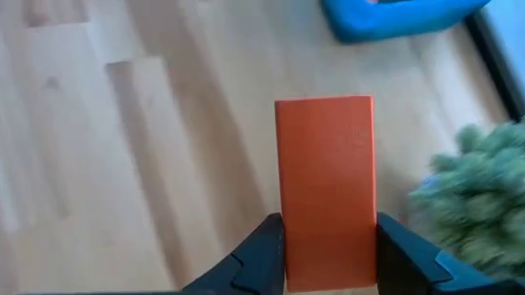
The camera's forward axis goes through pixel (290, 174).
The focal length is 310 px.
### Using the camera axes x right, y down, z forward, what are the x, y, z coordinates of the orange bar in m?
0.008, -0.014, 0.092

